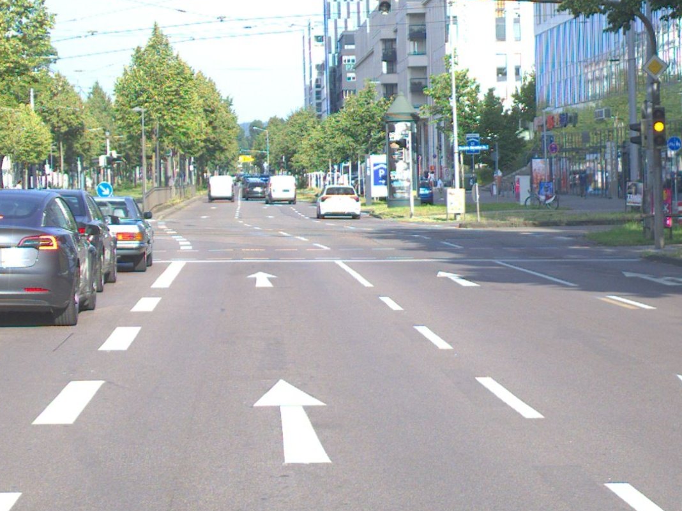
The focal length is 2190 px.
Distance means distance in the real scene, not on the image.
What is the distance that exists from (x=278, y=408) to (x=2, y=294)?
7112 mm

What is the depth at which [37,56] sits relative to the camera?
4827cm

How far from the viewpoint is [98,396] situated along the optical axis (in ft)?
54.3

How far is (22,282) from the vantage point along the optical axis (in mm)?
22187

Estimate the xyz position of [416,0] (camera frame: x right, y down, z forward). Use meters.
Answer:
(1.56, -5.28, 45.42)

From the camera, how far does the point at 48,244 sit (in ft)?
73.0

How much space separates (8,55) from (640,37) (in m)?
15.9

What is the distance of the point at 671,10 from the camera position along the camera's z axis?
3790 cm

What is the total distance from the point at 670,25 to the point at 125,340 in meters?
18.4

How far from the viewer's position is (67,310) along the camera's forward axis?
22.4m

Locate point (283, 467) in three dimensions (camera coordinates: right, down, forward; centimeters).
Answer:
(-32, 117, 1219)

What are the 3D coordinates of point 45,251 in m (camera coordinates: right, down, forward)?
(-2.99, -0.04, 22.28)

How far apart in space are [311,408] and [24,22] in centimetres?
3405

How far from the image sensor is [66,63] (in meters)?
48.9

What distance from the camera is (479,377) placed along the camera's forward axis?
1798cm

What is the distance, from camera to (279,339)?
22910mm
